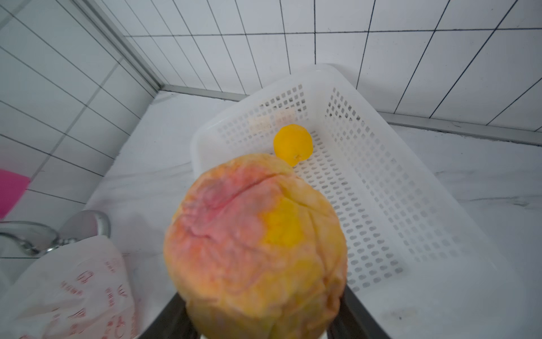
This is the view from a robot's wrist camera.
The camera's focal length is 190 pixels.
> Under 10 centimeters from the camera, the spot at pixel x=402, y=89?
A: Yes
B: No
B: No
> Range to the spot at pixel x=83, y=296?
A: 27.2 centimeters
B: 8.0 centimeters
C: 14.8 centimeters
A: 27.2 centimeters
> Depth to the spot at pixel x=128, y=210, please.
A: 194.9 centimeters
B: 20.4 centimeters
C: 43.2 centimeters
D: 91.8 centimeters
C: 43.2 centimeters
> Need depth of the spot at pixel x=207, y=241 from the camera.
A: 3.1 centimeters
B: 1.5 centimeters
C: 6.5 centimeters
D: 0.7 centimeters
C: 6.5 centimeters
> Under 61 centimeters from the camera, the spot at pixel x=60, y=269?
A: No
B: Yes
B: Yes
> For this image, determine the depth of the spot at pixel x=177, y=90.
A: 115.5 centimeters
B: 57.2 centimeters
B: 57.2 centimeters
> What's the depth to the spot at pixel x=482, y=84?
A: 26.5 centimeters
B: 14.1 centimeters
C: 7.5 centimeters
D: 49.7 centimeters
A: 26.5 centimeters
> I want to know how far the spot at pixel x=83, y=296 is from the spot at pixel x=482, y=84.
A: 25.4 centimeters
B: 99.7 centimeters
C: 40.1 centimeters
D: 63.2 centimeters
D: 63.2 centimeters
